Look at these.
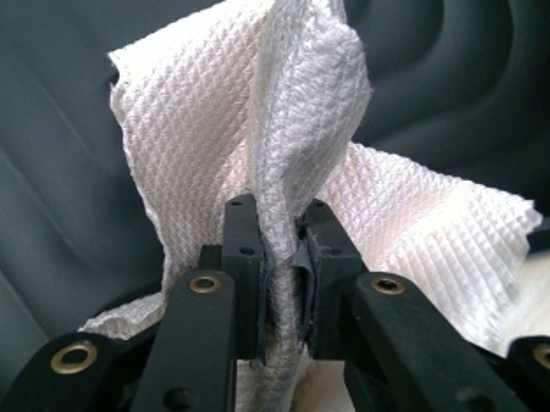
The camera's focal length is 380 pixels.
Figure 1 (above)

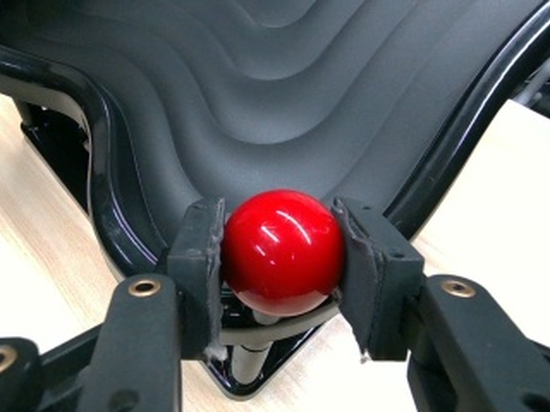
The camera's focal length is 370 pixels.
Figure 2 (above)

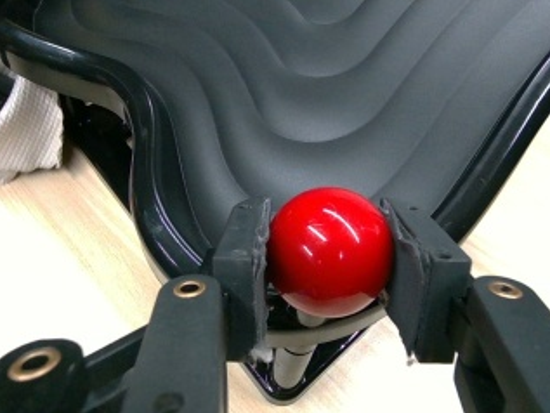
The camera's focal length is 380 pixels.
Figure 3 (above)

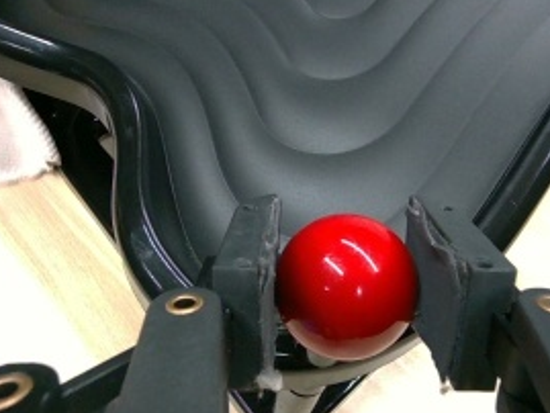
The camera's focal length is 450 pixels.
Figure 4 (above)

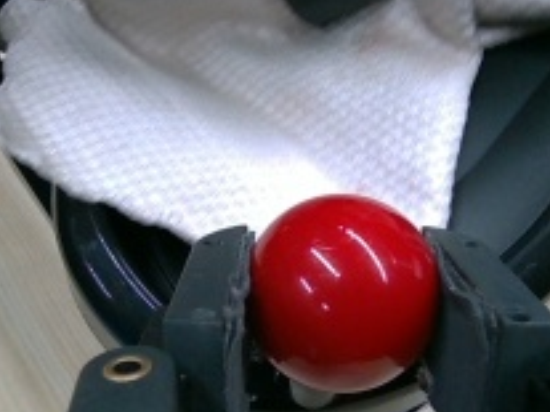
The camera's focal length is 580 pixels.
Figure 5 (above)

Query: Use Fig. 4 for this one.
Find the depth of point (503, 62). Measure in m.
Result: About 0.142 m.
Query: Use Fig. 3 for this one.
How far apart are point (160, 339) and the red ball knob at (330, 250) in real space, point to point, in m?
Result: About 0.041 m.
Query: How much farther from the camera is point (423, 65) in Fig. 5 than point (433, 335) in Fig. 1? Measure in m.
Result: 0.088 m.
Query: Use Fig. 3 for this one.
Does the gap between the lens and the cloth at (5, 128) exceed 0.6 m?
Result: No.
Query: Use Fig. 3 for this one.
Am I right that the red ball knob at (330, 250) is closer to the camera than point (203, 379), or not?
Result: No.
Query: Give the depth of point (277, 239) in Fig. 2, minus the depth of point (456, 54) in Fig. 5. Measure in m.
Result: -0.061 m.
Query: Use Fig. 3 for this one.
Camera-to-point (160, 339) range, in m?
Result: About 0.058 m.
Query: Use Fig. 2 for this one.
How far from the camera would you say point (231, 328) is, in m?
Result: About 0.104 m.
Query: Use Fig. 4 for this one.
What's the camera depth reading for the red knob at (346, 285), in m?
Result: About 0.089 m.
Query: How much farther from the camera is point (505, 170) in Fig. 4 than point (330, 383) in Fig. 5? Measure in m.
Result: 0.051 m.
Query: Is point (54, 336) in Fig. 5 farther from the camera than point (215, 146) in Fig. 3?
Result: Yes.
